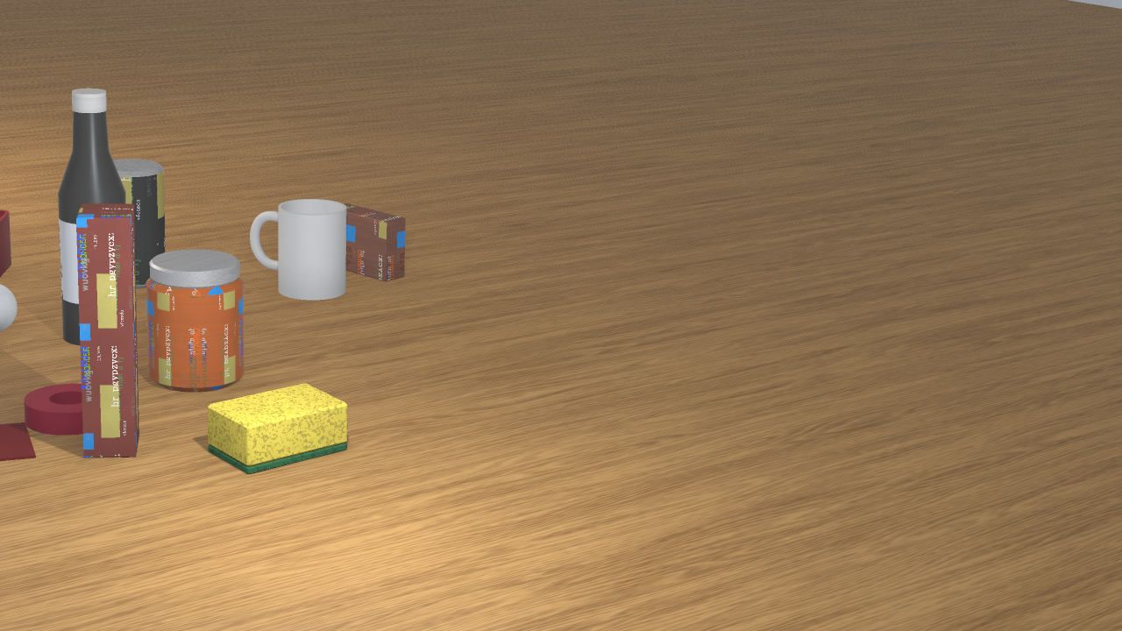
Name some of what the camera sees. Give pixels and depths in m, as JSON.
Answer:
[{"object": "box", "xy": [108, 329], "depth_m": 1.420}]

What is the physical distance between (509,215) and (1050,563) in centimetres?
104.9

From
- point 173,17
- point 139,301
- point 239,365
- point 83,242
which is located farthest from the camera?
point 173,17

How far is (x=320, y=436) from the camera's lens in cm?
146.7

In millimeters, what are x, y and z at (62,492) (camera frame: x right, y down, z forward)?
(-370, 132, 1381)

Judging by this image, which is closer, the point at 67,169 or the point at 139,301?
the point at 67,169

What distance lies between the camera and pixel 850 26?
13.045ft

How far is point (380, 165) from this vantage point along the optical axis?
2.487 metres

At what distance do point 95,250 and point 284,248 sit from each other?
1.573 feet

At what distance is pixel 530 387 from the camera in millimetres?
1653

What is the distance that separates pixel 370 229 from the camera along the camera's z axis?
1952mm

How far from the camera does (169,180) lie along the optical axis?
2.346 meters

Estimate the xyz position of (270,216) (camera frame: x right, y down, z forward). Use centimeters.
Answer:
(-29.7, -10.1, 190.0)

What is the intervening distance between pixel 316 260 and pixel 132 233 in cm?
45.0

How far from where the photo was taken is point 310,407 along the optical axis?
146.3cm

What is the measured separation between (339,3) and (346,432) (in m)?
2.609

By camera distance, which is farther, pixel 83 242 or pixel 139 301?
pixel 139 301

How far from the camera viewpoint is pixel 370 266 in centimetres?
196.3
